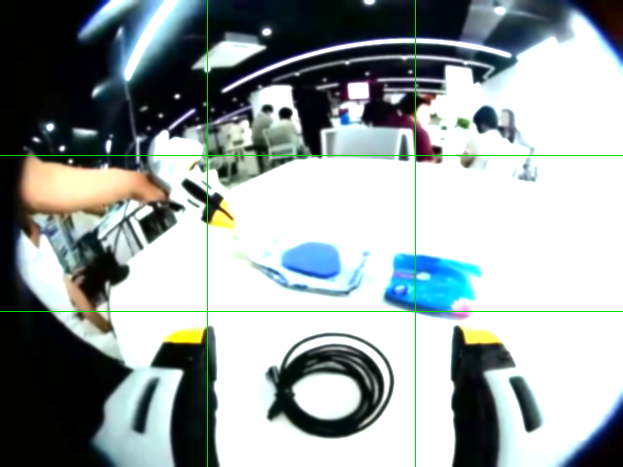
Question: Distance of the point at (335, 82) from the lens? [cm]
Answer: Seen from the camera, the point at (335, 82) lies at a depth of 459 cm.

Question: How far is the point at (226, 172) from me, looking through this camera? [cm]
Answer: The point at (226, 172) is at a depth of 423 cm.

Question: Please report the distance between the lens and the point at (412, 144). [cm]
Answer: In this image, the depth of the point at (412, 144) is roughly 109 cm.

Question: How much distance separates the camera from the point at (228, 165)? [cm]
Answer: By my estimate, the point at (228, 165) is 417 cm from the camera.

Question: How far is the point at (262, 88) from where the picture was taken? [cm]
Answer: The camera sees the point at (262, 88) at a depth of 422 cm.

